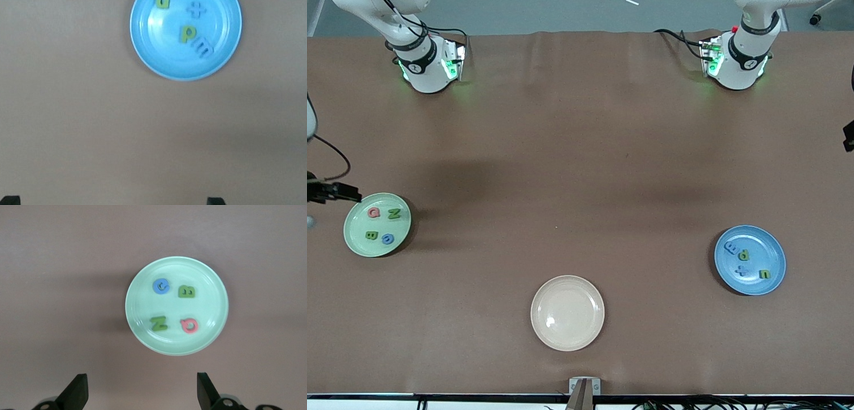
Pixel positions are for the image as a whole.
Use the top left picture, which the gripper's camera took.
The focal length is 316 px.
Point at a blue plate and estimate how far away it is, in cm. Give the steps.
Location: (150, 39)
Edge pixels: (130, 24), (242, 24)
Apparent size = 242 − 130 = 112 px
Actual size ≈ 20.1 cm
Depth = focal length × actual size ÷ apparent size = 316 × 20.1 ÷ 112 = 56.7 cm
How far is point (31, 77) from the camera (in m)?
0.636
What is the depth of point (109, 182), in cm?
65.9
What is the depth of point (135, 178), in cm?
65.2
